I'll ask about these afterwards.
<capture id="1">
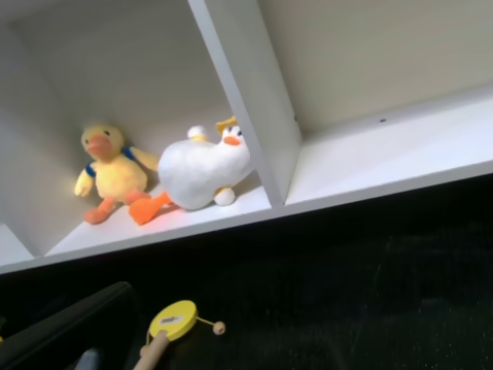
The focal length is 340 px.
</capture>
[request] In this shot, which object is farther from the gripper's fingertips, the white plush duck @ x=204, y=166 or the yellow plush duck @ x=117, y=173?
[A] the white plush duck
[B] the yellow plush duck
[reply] B
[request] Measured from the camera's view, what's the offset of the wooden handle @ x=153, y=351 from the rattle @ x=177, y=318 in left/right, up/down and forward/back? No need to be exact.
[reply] 0.01 metres to the left / 0.02 metres down / 0.04 metres back.
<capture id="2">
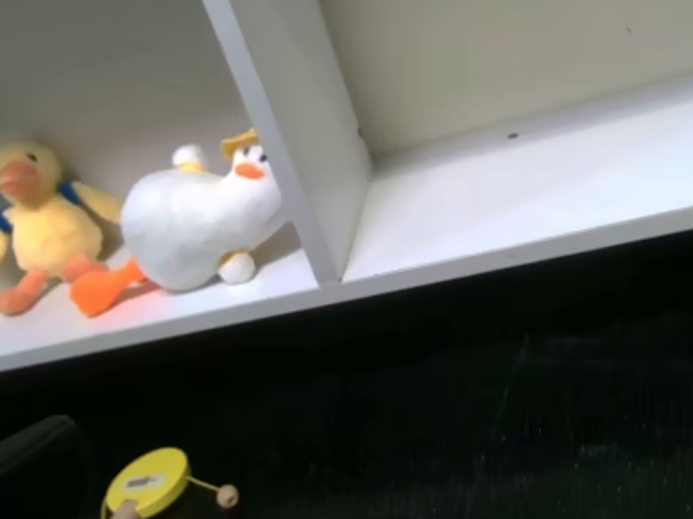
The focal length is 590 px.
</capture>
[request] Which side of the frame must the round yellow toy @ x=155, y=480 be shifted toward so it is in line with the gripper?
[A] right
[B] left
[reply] A
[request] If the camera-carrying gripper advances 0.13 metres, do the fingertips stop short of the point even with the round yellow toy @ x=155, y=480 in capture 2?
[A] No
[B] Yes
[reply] B
